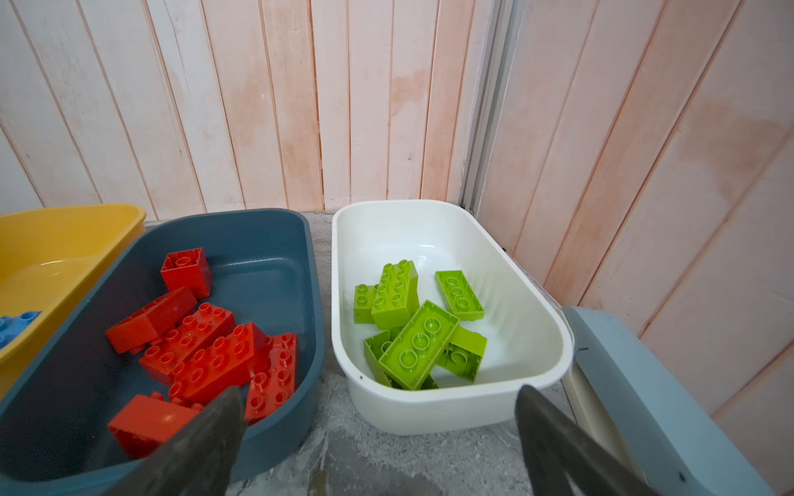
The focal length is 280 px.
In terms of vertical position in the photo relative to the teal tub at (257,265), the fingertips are further down.
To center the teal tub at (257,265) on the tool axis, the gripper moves 141 mm left and 86 mm down.
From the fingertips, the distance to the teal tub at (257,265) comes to 281 mm.
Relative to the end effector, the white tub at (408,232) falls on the right.
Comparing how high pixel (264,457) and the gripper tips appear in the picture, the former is lower.
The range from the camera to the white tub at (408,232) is 372 mm.
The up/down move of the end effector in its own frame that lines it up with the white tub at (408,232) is 68 mm down.
